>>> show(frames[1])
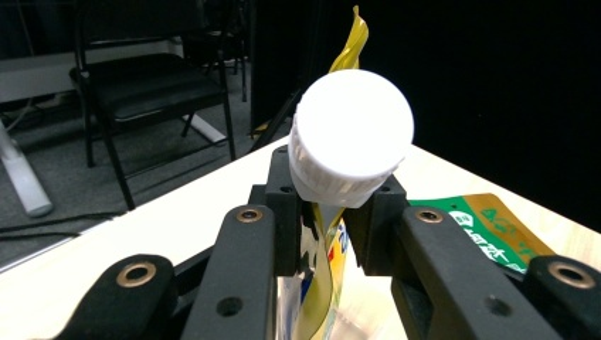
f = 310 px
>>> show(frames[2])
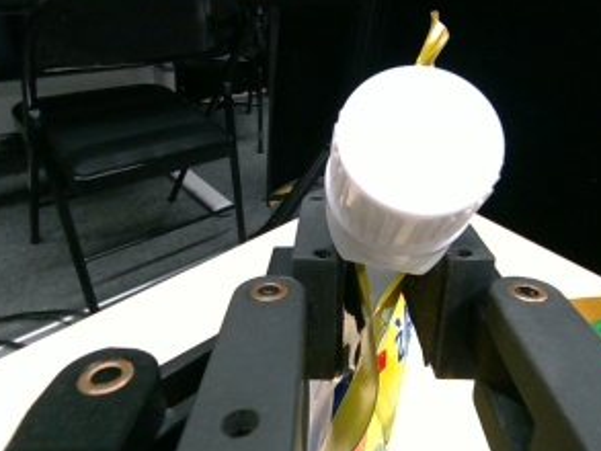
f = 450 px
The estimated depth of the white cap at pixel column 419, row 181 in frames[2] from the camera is 6.3 centimeters.
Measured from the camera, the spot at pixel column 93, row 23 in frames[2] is 78.6 centimeters away.
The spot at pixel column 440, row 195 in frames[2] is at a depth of 6.3 centimeters.
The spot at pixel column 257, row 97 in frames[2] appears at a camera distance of 233.7 centimeters.
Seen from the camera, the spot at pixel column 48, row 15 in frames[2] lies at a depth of 71.6 centimeters.
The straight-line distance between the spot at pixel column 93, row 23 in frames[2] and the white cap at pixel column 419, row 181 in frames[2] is 87.7 centimeters.
